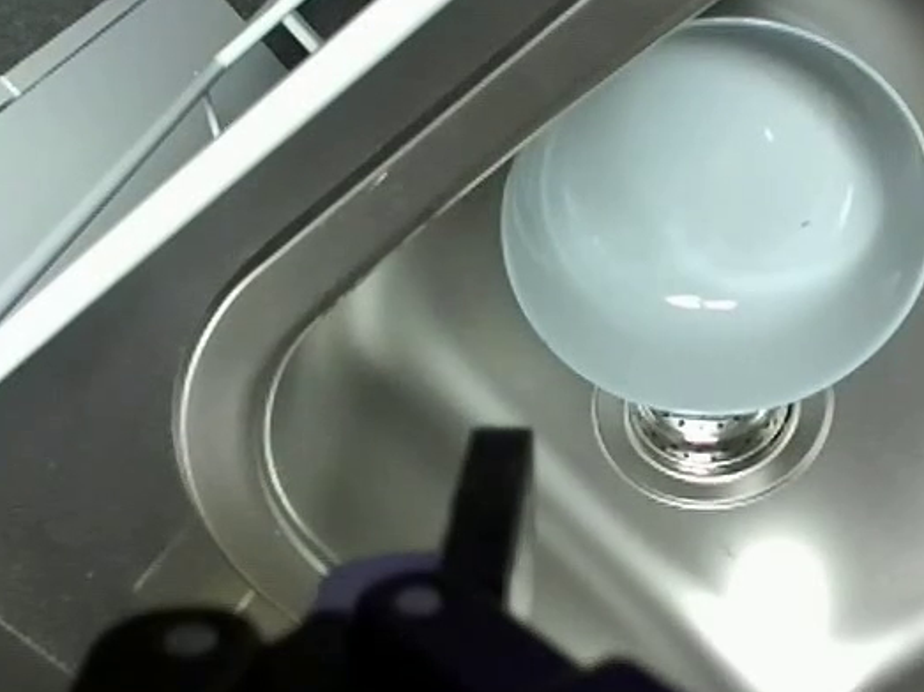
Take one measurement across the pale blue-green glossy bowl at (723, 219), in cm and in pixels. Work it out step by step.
Real span ~ 18.5 cm
Opposite edges: (555, 356), (899, 97)
Apparent span = sqrt((899 - 555)**2 + (356 - 97)**2) = 431 px
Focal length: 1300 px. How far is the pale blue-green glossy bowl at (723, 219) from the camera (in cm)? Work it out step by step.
Distance = focal length * real span / apparent span = 1300 * 18.5 / 431 = 55.8 cm
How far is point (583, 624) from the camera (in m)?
0.70
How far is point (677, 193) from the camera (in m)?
0.59
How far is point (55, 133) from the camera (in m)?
1.02
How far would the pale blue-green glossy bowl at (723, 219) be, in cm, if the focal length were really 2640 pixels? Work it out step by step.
Distance = focal length * real span / apparent span = 2640 * 18.5 / 431 = 113.3 cm
